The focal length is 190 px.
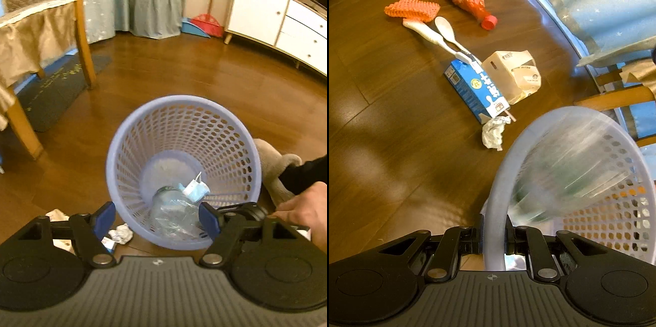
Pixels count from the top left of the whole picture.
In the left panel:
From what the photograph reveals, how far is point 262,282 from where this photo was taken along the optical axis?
44mm

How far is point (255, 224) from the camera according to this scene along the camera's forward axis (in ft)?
0.279

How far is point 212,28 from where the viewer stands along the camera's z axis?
45.15 inches

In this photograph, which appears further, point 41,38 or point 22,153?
point 22,153

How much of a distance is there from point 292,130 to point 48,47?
0.924 meters

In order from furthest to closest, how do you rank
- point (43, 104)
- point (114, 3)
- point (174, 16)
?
point (174, 16)
point (114, 3)
point (43, 104)

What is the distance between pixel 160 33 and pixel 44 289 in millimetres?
1364

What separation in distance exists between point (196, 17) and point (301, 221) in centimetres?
159.7

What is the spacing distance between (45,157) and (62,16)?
42.8cm

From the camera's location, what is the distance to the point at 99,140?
21.70 inches

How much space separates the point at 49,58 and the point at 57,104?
0.291m

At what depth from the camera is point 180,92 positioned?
2.347ft

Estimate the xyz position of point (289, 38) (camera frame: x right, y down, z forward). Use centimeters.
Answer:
(91.4, -88.9, 88.5)

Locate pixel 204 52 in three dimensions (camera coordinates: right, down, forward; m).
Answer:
(0.253, -0.666, 0.977)

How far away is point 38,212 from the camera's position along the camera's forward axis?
406 millimetres

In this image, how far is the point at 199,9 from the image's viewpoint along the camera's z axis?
3.604 feet

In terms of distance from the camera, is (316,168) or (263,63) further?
(263,63)

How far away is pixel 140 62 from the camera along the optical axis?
0.840m

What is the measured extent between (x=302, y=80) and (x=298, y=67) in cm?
29.7

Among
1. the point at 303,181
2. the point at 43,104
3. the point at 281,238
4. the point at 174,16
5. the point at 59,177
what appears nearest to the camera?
the point at 281,238

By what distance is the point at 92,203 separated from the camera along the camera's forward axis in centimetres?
44.2

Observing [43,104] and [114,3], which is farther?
[114,3]

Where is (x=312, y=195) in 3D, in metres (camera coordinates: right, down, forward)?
(0.165, 0.037, 0.157)
